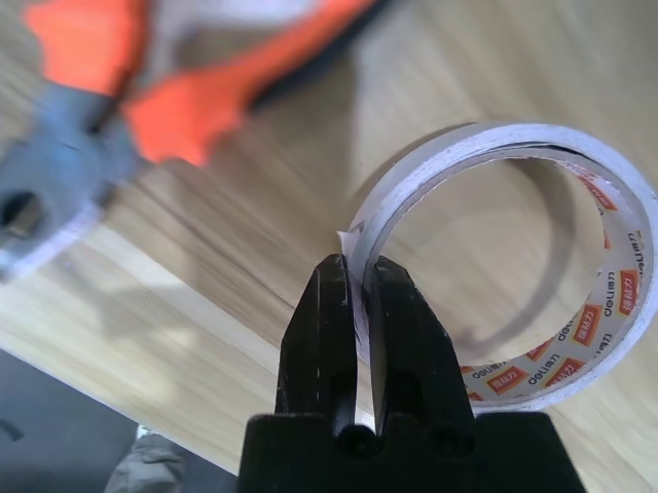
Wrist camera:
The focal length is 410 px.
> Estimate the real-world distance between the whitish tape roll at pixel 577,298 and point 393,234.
7.7 cm
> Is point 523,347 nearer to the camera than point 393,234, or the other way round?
Point 393,234
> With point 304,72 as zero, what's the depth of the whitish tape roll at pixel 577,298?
4.4 cm
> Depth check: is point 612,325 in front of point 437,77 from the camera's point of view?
No
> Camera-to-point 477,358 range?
15.2 cm
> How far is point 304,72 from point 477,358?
11.7 cm
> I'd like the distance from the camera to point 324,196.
12.0 cm
